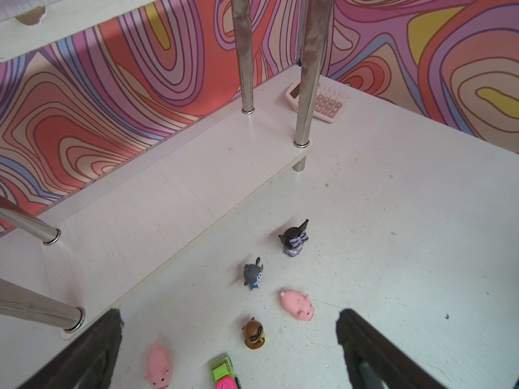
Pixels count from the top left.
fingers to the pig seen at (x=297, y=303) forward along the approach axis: 15.6 cm
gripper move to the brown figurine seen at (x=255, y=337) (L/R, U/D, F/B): 3.4 cm to the right, 19.0 cm down and 11.6 cm forward
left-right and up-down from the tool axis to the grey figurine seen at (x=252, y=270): 3.6 cm to the right and 15.6 cm down
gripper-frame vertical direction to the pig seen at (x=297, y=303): down
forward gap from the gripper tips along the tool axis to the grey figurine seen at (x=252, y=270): 19.0 cm
